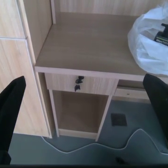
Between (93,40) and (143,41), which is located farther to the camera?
(93,40)

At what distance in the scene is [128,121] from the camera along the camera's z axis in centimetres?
103.9

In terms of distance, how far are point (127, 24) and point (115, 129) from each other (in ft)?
2.052

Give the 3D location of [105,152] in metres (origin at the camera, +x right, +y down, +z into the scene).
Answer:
(0.123, 0.405, 0.908)

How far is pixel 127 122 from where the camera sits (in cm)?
103.4

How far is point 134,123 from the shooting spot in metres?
1.032

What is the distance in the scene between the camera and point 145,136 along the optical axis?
3.243 ft

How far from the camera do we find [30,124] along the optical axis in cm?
76.3

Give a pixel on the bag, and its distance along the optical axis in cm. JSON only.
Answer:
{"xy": [153, 51], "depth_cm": 46.6}

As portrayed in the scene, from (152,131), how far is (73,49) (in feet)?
2.571

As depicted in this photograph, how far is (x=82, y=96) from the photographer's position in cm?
102.3

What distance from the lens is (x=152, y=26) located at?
63.6cm

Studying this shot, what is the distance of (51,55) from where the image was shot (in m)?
0.534

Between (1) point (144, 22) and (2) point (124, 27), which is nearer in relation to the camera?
(1) point (144, 22)

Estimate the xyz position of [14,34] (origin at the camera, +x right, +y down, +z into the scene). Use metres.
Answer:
(-0.195, -0.138, 0.412)

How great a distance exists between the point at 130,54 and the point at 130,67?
68 millimetres

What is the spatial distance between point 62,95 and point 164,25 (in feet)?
2.236

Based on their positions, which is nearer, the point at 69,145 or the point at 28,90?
the point at 28,90
